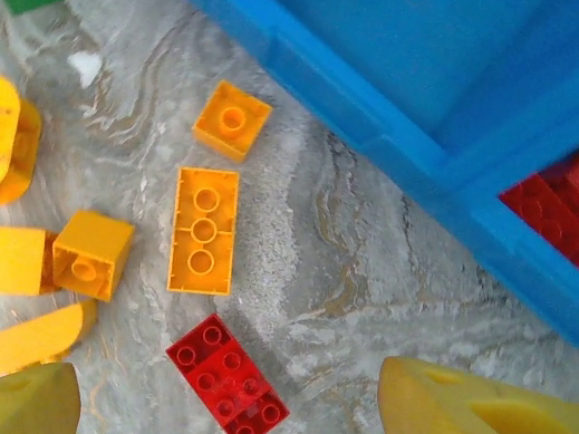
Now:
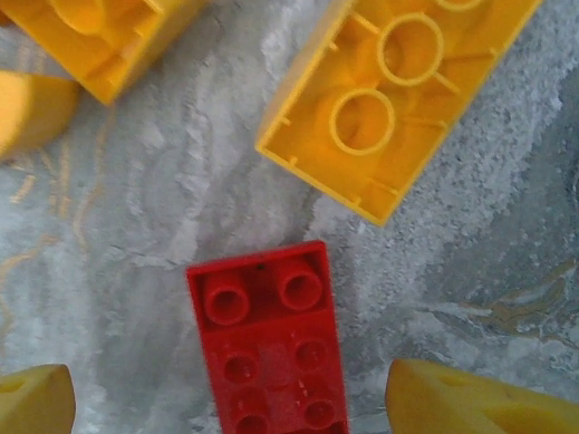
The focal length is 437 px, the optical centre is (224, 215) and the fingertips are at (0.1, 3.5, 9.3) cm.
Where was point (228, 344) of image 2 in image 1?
[196, 373]
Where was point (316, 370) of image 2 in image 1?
[238, 367]
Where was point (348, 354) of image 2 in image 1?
[270, 362]
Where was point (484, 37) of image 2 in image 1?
[227, 213]
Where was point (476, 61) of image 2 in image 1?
[229, 222]
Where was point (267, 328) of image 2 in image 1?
[210, 360]
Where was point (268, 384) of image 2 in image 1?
[223, 385]
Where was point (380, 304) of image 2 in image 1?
[270, 330]
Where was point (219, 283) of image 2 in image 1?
[179, 348]
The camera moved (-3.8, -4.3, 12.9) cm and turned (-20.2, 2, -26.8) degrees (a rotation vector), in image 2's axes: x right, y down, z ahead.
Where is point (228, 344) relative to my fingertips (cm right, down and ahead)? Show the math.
Match in image 1: (196, 373)
Lens distortion: small
Without the rotation = (196, 373) rotated by (20.2, -2, 26.8) degrees = (152, 187)
Parallax in y = 187 − 344 = -157 px
Pixels from centre = 187 − 215 = -28 px
Depth = (focal length × move down − pixels from centre × move ahead) ÷ parallax = (437 × (-4.3) − (-28) × 12.9) ÷ (-157) = (-1879.1 − (-361.2)) ÷ (-157) = -1517.9 ÷ (-157) = 9.7 cm
Right of the camera = (x − centre x) × depth ÷ focal length = (228 − 224) × 9.7 ÷ 437 = 0.1 cm
Down from the camera = (y − centre y) × depth ÷ focal length = (344 − 215) × 9.7 ÷ 437 = 2.9 cm
From the fingertips = (right, down, depth) − fingertips = (0.1, 2.9, 9.7) − (0.1, 3.5, 9.3) = (0.0, -0.6, 0.4) cm
Would the fingertips close on that exact spot? maybe
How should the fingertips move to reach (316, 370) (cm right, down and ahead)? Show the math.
Match in image 1: (238, 367)
Lens distortion: small
Without the rotation = (238, 367) rotated by (20.2, -2, 26.8) degrees = (191, 200)
Parallax in y = 200 − 370 = -170 px
Pixels from centre = 200 − 215 = -15 px
Depth = (focal length × move down − pixels from centre × move ahead) ÷ parallax = (437 × (-4.3) − (-15) × 12.9) ÷ (-170) = (-1879.1 − (-193.5)) ÷ (-170) = -1685.6 ÷ (-170) = 9.9 cm
Right of the camera = (x − centre x) × depth ÷ focal length = (316 − 224) × 9.9 ÷ 437 = 2.1 cm
Down from the camera = (y − centre y) × depth ÷ focal length = (370 − 215) × 9.9 ÷ 437 = 3.5 cm
From the fingertips = (right, down, depth) − fingertips = (2.1, 3.5, 9.9) − (0.1, 3.5, 9.3) = (2.0, 0.0, 0.6) cm
Would the fingertips close on that exact spot? maybe
